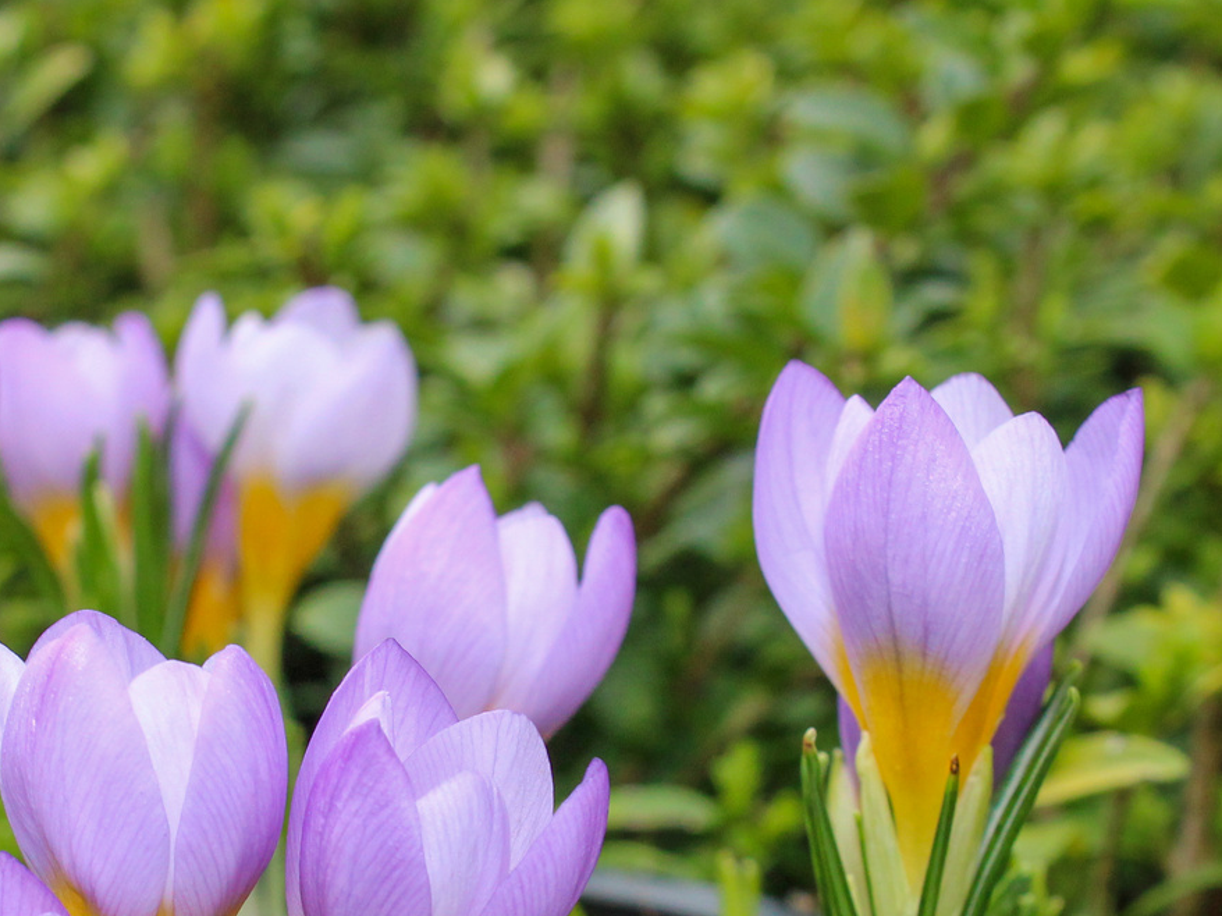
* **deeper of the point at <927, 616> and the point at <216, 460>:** the point at <216, 460>
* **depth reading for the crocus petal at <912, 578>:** 30 cm
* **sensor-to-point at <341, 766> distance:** 28 cm
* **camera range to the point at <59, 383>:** 40 cm
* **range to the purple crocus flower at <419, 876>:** 28 cm
